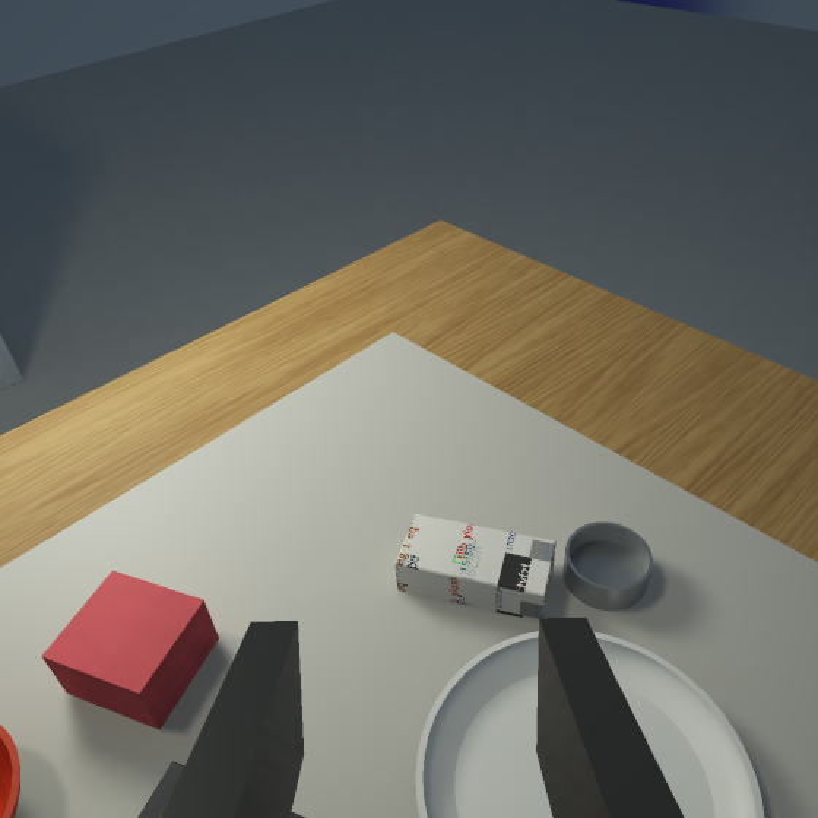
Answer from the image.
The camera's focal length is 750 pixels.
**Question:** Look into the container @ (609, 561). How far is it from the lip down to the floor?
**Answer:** approx. 1.3 cm

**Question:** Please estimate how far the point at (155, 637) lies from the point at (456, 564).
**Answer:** approx. 14.6 cm

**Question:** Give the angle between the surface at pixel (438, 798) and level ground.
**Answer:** approx. 30°

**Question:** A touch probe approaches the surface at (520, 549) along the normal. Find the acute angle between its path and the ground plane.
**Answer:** approx. 90°

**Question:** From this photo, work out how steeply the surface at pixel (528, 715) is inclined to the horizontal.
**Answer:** approx. 0°

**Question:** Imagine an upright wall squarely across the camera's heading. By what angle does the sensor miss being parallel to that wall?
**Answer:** approx. 40°

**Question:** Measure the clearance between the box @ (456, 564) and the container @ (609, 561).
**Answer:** approx. 0.5 cm

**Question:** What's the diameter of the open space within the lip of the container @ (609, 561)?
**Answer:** approx. 4.0 cm

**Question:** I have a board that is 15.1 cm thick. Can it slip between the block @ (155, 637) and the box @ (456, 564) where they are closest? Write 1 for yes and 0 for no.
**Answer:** 0

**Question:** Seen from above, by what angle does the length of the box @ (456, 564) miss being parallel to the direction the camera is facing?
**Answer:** approx. 70°

